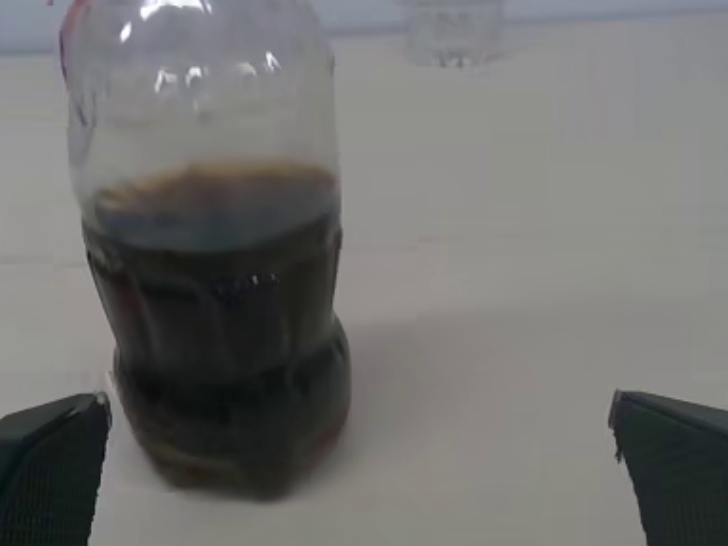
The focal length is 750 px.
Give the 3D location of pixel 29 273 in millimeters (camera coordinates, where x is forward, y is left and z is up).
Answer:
(293, 135, 0)

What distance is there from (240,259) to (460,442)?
3.16 inches

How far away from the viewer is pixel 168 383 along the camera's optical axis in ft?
0.594

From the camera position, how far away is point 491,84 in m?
0.485

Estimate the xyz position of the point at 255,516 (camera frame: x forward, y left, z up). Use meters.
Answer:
(0.179, 0.027, -0.060)

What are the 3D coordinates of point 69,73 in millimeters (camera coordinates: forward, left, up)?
(166, 66, 45)

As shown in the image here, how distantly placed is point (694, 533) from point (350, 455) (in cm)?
12.3

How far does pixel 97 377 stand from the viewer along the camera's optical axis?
0.229 m

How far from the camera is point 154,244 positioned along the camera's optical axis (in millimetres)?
165

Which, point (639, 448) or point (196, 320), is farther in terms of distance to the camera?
point (196, 320)

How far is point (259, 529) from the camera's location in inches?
6.90

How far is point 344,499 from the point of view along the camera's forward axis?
0.605 feet

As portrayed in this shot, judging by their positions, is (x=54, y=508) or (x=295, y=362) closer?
(x=54, y=508)

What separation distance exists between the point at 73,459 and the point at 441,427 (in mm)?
137

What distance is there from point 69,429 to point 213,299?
0.283 ft

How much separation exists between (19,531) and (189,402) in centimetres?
11.5

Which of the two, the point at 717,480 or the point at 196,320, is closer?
the point at 717,480

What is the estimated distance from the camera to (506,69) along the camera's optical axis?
0.512m

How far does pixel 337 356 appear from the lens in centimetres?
19.8

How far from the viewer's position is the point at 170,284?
168 mm

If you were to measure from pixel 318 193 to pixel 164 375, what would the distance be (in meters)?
0.058
